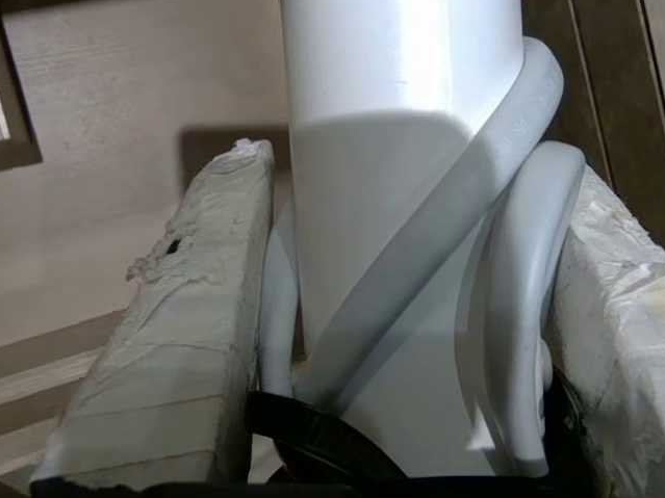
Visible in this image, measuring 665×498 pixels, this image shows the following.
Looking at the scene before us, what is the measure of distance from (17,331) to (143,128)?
0.690 ft

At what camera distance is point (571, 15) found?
444 mm

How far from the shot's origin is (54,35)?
58.4cm

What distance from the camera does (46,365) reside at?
1.666 feet

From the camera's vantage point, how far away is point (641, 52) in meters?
0.397

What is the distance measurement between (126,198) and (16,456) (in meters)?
0.269

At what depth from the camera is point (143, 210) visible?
0.621 metres

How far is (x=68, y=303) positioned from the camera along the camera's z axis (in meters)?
0.608

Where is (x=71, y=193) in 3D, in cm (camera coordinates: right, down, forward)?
(-23.3, -5.0, 60.1)

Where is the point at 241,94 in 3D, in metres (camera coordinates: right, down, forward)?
(-0.087, -0.149, 0.639)

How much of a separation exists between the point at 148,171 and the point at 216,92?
0.324ft

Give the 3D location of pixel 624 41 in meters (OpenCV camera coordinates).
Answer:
(0.184, -0.131, 0.407)

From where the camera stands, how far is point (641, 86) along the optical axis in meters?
0.406

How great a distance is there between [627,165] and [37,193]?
48.1cm

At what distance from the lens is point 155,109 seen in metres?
0.616

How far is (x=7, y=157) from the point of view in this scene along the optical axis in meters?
0.575

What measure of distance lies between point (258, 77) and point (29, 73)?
0.666 feet

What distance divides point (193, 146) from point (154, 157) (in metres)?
0.037
